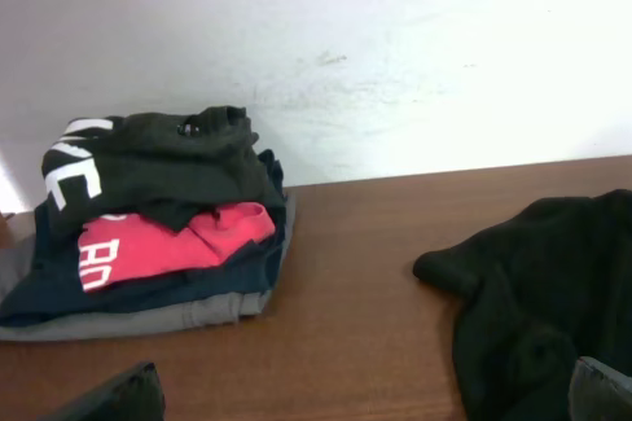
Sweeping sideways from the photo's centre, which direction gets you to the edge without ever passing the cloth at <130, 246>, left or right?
Right.

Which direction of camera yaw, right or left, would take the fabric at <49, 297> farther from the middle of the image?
Right.

